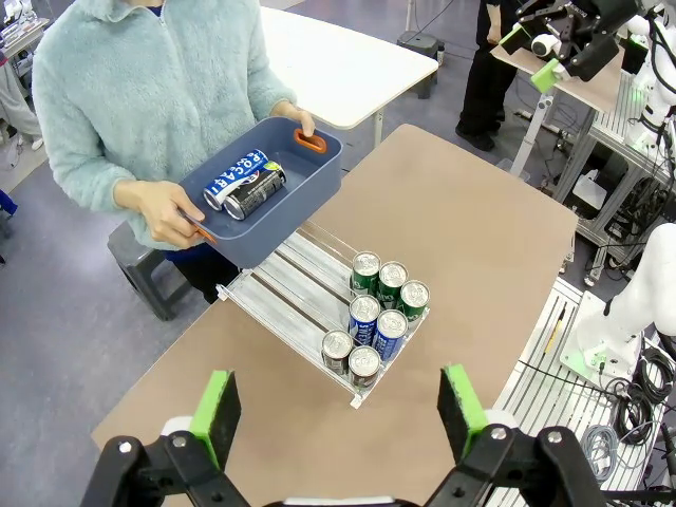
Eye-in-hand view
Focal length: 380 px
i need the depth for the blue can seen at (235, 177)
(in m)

Roughly 0.664 meters from the viewpoint.

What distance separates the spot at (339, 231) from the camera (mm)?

894 millimeters from the camera.

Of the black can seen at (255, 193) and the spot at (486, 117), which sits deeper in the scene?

Farther: the spot at (486, 117)

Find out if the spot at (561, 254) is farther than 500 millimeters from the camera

Yes.

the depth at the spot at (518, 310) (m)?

Around 0.782 meters.

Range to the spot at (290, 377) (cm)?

About 71.2 centimeters.

